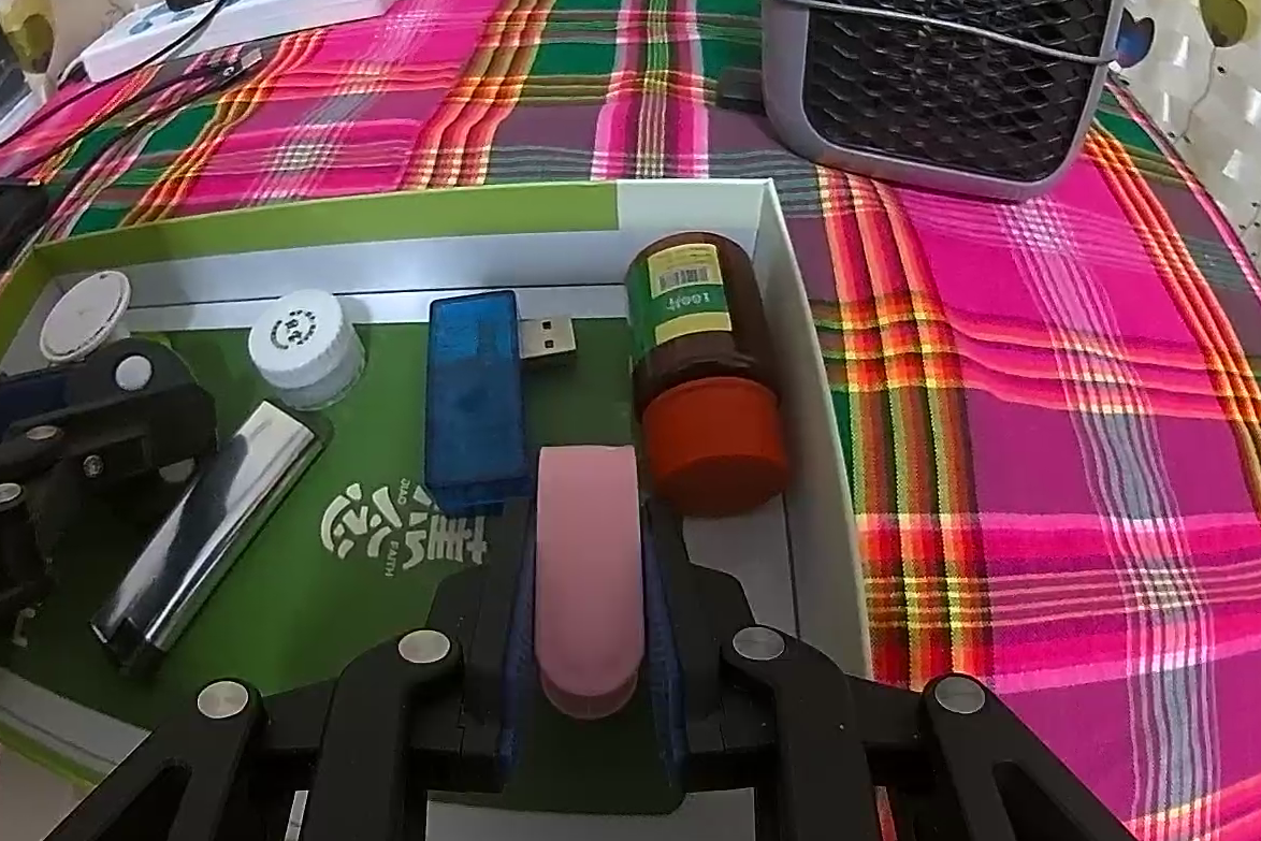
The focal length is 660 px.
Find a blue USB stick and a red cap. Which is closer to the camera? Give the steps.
Blue USB stick: pixel (474, 400), depth: about 14.1 cm
Red cap: pixel (716, 448), depth: about 11.6 cm
Compare the depths: 11.6 < 14.1
Closer to the camera: red cap
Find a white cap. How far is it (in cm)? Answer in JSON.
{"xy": [307, 346], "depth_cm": 15.0}
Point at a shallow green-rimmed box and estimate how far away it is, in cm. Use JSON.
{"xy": [329, 217], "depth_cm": 16.3}
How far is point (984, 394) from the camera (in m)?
0.148
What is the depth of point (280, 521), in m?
0.141
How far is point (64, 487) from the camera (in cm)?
9.6
